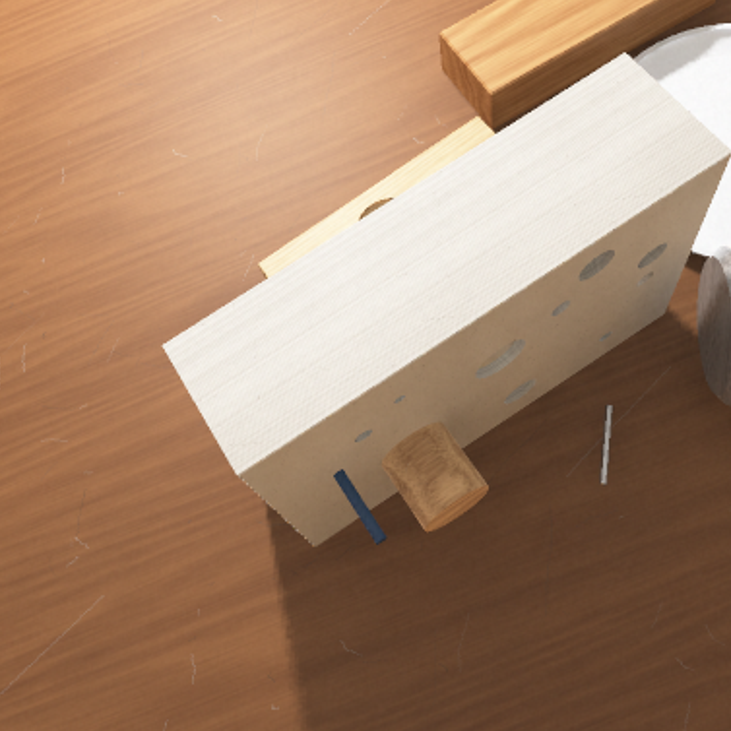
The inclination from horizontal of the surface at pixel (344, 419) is 89 degrees.
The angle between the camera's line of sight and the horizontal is 68 degrees.
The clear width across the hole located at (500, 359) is 2.2 cm.
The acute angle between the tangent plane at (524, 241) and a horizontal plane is 0 degrees.
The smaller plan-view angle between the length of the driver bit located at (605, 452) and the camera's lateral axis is 79 degrees.
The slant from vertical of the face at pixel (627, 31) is 0 degrees.
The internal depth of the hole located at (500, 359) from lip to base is 0.4 cm.
